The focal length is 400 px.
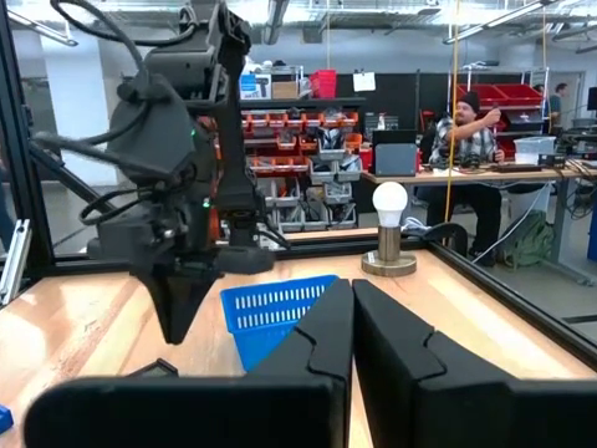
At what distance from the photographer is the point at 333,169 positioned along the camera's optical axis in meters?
2.39

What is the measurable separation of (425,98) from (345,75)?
3.231ft

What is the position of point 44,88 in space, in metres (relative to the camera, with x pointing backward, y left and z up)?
(-4.828, 3.042, 1.617)

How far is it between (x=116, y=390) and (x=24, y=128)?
81.0cm

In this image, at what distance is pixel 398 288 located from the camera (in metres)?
0.64

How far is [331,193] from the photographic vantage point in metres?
2.45

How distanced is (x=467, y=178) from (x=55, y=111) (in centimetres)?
479.2

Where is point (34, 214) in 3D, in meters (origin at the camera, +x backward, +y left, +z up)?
(-0.715, 0.467, 0.017)

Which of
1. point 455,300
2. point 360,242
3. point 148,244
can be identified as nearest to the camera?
point 148,244

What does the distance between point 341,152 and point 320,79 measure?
17.47 inches

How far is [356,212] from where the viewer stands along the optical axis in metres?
2.52

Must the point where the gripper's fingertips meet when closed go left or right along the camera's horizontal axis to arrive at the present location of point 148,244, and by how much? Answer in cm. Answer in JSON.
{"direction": "left", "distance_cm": 13.5}

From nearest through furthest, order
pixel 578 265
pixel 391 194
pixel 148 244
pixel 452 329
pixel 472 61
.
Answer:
pixel 148 244 → pixel 452 329 → pixel 391 194 → pixel 578 265 → pixel 472 61

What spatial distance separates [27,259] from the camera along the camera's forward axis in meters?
0.72

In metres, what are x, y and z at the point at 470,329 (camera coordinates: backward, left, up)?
(-0.504, -0.223, -0.136)

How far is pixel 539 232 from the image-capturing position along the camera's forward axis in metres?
3.00

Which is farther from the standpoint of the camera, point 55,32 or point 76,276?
point 55,32

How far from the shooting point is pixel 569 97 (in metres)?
4.58

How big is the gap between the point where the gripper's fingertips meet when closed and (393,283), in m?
0.57

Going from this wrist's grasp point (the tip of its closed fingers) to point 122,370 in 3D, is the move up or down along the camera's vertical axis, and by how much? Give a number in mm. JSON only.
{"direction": "down", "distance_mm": 145}

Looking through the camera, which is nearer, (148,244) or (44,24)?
(148,244)

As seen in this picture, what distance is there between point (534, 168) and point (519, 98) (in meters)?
1.55

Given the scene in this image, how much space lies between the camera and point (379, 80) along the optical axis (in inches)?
179.04

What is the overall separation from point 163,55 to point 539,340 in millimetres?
530

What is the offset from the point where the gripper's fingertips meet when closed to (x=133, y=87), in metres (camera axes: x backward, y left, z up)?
(-0.199, 0.140, 0.123)

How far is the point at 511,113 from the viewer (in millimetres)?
3768

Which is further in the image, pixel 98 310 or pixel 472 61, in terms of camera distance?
pixel 472 61
